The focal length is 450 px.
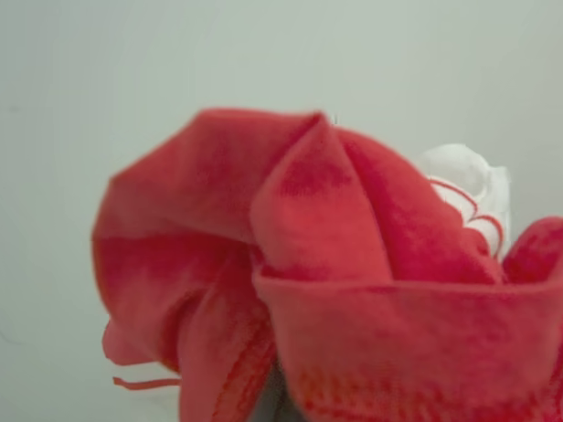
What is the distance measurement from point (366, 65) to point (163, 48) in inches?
10.74

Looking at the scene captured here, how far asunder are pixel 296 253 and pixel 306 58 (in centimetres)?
55.1

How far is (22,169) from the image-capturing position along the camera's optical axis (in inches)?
18.91

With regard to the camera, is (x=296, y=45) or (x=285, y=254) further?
(x=296, y=45)

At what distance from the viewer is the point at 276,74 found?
57.0cm

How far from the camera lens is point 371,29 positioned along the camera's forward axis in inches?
24.01

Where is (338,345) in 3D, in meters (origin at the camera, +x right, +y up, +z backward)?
(0.008, -0.020, -0.064)

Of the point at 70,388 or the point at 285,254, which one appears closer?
the point at 285,254

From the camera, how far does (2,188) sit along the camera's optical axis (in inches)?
18.79

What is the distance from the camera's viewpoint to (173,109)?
52.8 centimetres

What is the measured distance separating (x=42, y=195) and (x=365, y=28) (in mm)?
439

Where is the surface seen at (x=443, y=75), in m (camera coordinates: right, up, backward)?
(0.257, 0.216, -0.692)

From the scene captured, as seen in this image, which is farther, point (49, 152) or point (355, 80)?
point (355, 80)

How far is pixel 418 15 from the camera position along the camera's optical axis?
635 mm

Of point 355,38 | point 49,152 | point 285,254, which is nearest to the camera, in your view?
point 285,254

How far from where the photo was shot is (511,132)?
0.81 m

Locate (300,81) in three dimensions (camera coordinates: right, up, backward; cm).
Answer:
(2.6, 16.6, -58.7)

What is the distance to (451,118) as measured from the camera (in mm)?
728

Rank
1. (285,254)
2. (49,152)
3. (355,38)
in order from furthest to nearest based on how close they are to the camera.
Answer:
1. (355,38)
2. (49,152)
3. (285,254)

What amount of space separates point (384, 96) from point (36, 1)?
42.8cm

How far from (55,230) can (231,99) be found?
0.24 m

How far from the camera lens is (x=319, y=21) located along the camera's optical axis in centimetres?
57.3

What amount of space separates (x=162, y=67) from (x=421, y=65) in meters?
0.38
